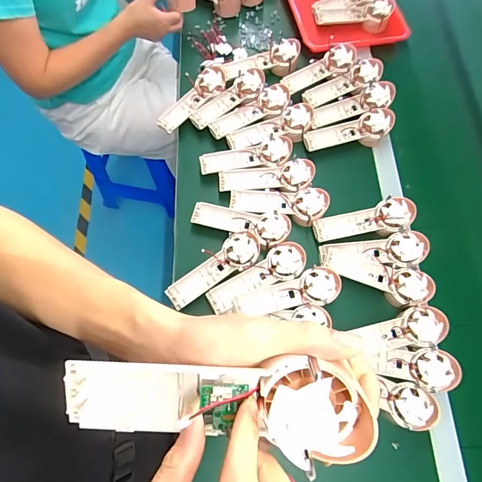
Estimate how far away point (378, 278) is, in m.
0.585
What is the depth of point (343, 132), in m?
0.691
